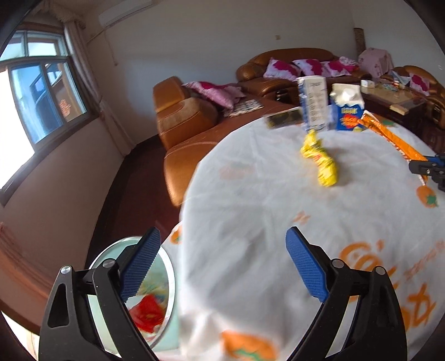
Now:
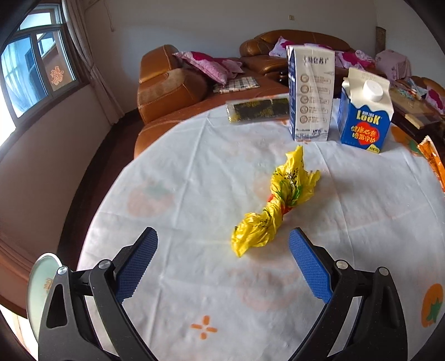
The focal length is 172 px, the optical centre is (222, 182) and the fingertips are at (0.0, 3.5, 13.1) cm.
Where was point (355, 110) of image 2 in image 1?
[339, 108]
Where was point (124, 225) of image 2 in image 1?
[225, 185]
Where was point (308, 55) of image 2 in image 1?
[312, 82]
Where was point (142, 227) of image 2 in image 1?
[240, 183]
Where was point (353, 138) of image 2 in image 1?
[342, 125]
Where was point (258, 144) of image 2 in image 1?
[290, 137]
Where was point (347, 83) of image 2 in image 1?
[334, 93]
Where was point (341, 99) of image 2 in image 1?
[331, 105]
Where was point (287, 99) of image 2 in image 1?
[299, 109]
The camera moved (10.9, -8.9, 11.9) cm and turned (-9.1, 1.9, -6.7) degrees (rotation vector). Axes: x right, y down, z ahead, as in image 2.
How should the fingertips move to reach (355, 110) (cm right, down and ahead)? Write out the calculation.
Match in image 1: (339, 108)
Lens distortion: too large to triangulate
Depth by eye ~ 16.4 cm
Right of the camera ~ 17.8 cm
Down from the camera ~ -9.6 cm
Offset = (right, down, depth) - fingertips = (17.8, -9.6, 16.4) - (0.0, 3.5, 13.1) = (17.8, -13.1, 3.3) cm
Would the fingertips close on that exact spot? no
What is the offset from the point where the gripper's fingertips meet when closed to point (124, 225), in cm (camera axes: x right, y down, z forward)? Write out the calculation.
Match in image 1: (225, 185)
Lens distortion: too large to triangulate
Depth by eye ~ 17.0 cm
Right of the camera ~ -11.2 cm
Down from the camera ~ 4.9 cm
Offset = (right, down, depth) - fingertips = (-11.2, 4.9, 17.0) - (0.0, 3.5, 13.1) = (-11.2, 1.4, 3.9) cm
Would the fingertips close on that exact spot? no
